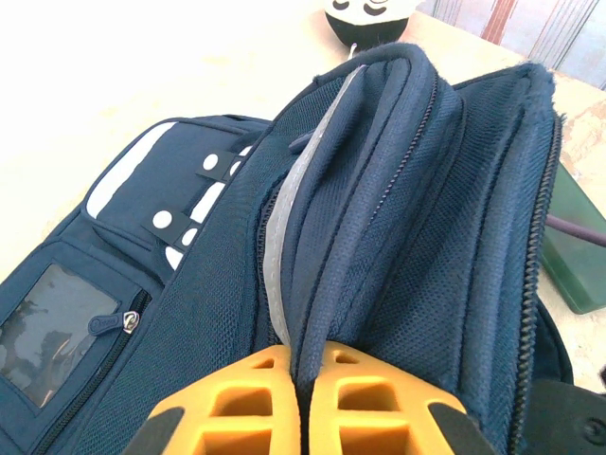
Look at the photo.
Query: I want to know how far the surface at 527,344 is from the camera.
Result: 7.5 cm
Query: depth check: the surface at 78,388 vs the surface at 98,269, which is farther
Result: the surface at 98,269
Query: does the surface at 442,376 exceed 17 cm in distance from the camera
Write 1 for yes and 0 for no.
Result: 0
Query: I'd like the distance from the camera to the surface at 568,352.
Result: 31.7 cm
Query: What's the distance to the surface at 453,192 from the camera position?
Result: 9.2 cm
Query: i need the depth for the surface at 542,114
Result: 8.6 cm
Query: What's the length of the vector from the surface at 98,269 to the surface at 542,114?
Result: 30.7 cm
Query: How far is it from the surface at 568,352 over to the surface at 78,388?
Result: 39.1 cm
